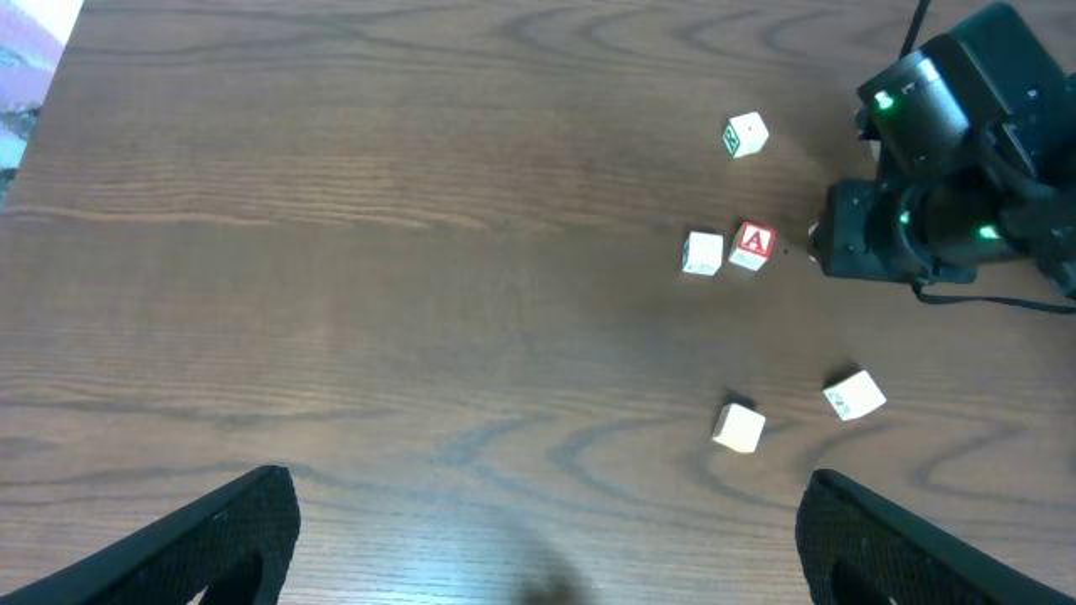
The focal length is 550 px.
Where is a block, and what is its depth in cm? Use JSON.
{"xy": [737, 429], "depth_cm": 44.9}
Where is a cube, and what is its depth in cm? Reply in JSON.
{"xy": [745, 136], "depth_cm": 53.5}
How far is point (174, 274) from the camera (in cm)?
53.6
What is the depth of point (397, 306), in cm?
52.0
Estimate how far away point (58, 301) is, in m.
0.529
